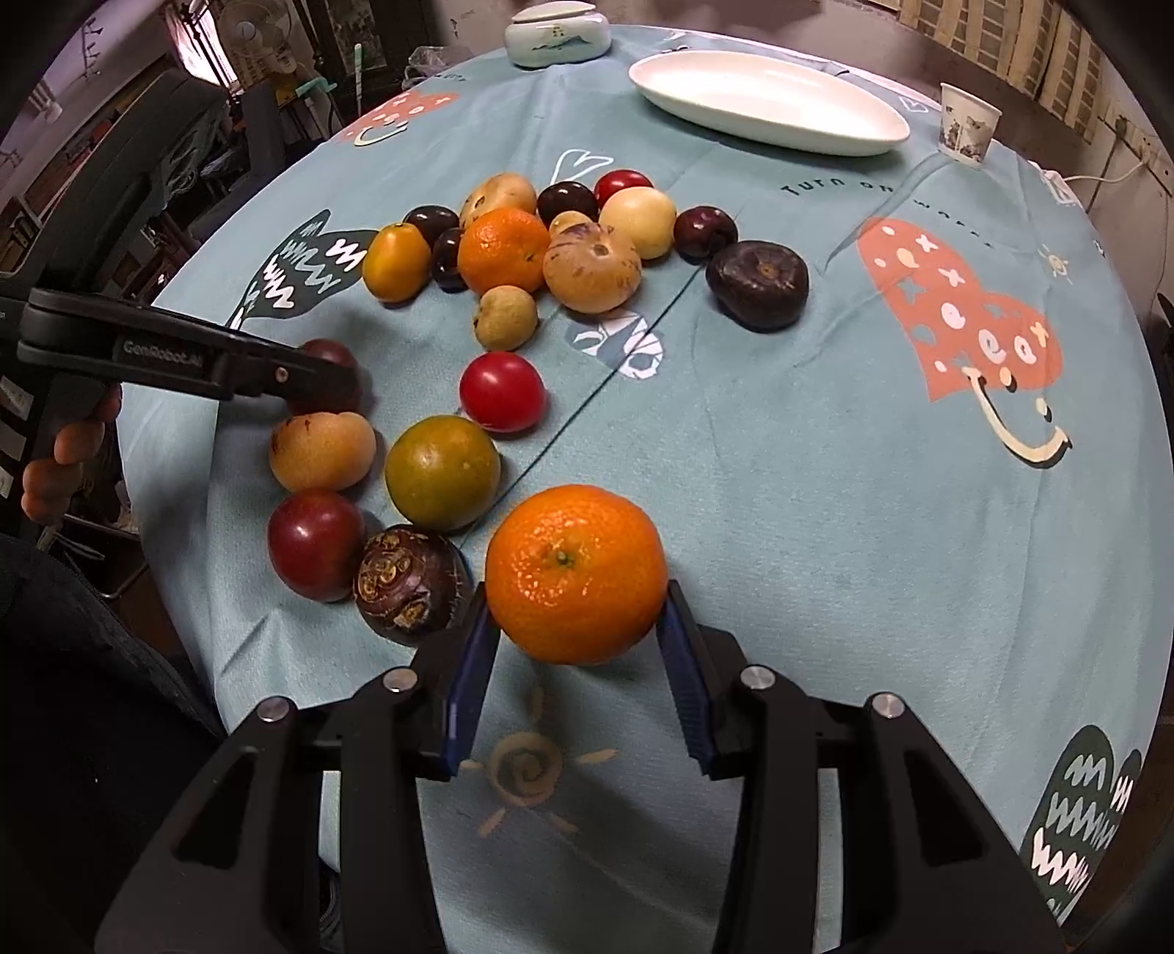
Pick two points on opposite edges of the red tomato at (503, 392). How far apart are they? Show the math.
Actual size ≈ 3.3 cm
Edge pixels: (468, 366), (540, 420)
Size in the image = √((540 - 468)² + (420 - 366)²) = 90 px
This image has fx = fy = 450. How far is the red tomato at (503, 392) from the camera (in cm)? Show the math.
Distance = focal length × actual size / size in the image = 450 × 3.3 / 90 = 16.5 cm
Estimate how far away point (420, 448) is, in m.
0.134
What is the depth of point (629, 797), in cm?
11.2
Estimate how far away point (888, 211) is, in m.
0.205
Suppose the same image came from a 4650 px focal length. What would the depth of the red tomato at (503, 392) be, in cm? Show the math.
Distance = focal length × actual size / size in the image = 4650 × 3.3 / 90 = 170.5 cm
